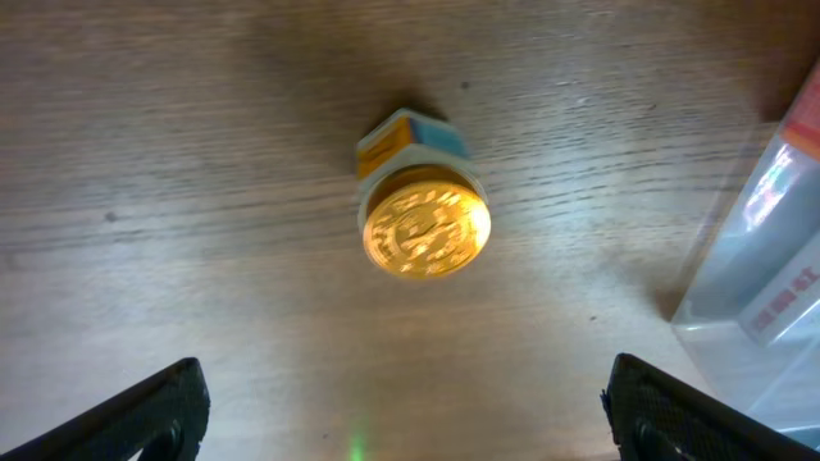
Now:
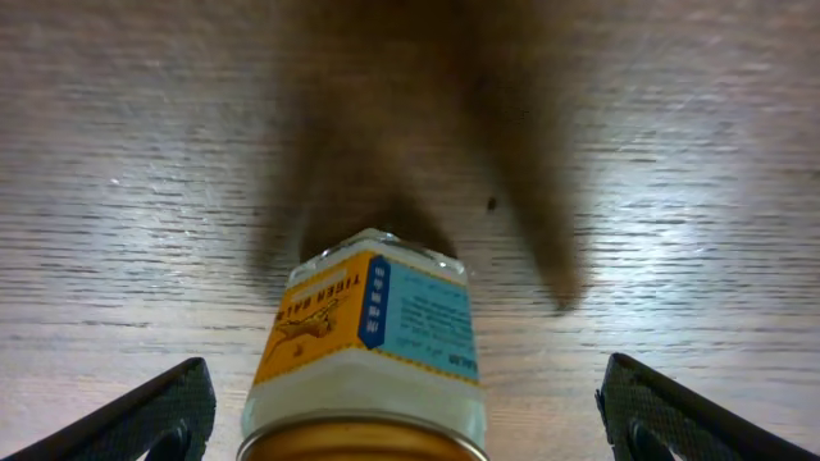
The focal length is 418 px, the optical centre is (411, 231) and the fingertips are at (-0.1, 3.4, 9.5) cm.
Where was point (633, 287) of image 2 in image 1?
[552, 131]
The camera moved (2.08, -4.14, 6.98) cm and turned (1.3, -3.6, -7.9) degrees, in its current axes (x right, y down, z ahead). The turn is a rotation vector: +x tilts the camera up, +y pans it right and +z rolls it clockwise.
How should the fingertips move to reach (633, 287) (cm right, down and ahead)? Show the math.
In image 1: (552, 131)
Lens distortion: small
With the camera's turn undone = (552, 131) rotated by (-1.3, 3.6, 7.9) degrees = (593, 161)
Disparity in y = 161 - 287 = -126 px
Pixels from centre = 161 - 231 = -70 px
Depth = (focal length × move down - pixels from centre × move ahead) / disparity = (418 × (-4.14) - (-70) × 6.98) / (-126) = (-1730.52 - (-488.6)) / (-126) = -1241.92 / (-126) = 9.9 cm
Right of the camera = (x - centre x) × depth / focal length = (633 - 411) × 9.9 / 418 = 5.3 cm
Down from the camera = (y - centre y) × depth / focal length = (287 - 231) × 9.9 / 418 = 1.3 cm
Offset = (right, down, depth) - fingertips = (5.3, 1.3, 9.9) - (-0.1, 3.4, 9.5) = (5.4, -2.1, 0.4) cm
Between the fingers? no
